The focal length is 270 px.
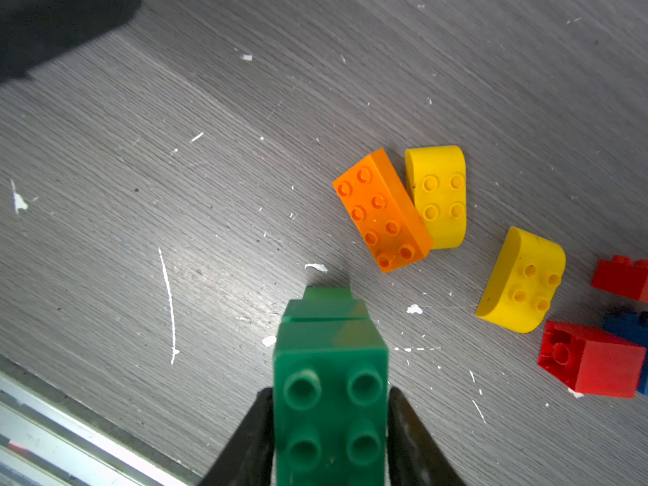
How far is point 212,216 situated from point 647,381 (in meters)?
0.292

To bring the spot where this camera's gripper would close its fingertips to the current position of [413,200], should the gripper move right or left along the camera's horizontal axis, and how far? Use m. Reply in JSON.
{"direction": "right", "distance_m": 0.051}

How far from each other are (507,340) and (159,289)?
9.86 inches

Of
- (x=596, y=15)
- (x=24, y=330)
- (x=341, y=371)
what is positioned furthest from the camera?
(x=24, y=330)

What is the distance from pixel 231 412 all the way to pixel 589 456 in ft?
0.897

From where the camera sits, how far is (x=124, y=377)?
8.06 inches

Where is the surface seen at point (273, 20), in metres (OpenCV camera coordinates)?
(-0.031, -0.131, 0.175)

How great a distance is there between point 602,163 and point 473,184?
0.088 m

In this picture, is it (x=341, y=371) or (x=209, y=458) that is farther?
(x=209, y=458)

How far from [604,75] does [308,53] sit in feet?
0.632

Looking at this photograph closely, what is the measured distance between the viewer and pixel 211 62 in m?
0.179

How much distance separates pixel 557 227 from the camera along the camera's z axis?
181 millimetres

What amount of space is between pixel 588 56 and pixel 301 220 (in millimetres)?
211

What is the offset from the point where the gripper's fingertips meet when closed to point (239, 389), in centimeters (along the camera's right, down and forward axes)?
(-6.6, 4.9, 10.8)

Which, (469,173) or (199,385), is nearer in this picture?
(469,173)

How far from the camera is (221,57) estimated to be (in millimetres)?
178

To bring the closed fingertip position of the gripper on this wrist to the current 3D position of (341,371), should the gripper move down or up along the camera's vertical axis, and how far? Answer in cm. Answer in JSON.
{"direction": "up", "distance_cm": 1.8}

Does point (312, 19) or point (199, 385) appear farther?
point (199, 385)

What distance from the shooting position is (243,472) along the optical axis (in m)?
0.068

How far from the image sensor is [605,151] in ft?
0.572

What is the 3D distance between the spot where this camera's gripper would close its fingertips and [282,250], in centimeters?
11.1

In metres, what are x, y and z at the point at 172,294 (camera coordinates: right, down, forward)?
(-0.106, 0.034, 0.196)

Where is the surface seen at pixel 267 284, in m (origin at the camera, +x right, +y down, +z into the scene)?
(-0.040, 0.027, 0.193)

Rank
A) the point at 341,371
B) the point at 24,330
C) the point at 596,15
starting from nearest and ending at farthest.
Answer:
the point at 341,371
the point at 596,15
the point at 24,330

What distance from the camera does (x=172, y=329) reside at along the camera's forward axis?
199mm

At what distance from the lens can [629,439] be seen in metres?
0.195

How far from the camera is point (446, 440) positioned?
200 millimetres
